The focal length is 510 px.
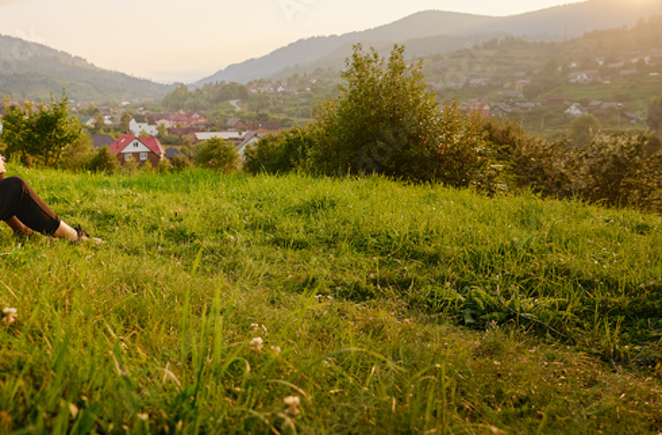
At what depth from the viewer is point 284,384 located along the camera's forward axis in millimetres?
2402

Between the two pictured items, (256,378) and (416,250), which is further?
(416,250)

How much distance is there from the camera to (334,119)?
15349mm

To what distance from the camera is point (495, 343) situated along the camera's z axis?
4114 mm

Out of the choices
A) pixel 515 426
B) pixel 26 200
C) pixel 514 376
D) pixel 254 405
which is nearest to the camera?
pixel 254 405

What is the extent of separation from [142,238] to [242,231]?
1.25 metres

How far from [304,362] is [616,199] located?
24490 mm

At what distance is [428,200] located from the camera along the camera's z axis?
8401 millimetres

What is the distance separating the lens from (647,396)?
3.59 m

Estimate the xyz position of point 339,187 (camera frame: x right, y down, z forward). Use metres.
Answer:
(0.07, -0.59, 9.09)

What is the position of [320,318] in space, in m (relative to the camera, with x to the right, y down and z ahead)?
(-0.12, 0.74, 4.06)

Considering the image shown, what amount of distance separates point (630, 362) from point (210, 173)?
8.98m

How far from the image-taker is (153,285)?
3.74 m

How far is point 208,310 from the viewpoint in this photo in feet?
11.2

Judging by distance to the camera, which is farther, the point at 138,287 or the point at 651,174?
the point at 651,174

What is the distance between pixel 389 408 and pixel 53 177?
1034 centimetres

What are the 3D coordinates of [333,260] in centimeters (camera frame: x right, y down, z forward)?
(-4, 43, 577)

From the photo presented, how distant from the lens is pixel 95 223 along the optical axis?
22.0 ft

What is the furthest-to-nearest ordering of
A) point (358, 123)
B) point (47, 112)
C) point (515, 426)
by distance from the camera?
point (47, 112) > point (358, 123) > point (515, 426)

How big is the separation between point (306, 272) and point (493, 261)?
1.93m

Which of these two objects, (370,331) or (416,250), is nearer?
(370,331)

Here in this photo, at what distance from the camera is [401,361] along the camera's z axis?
3.25 metres

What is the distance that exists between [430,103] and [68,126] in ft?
67.2
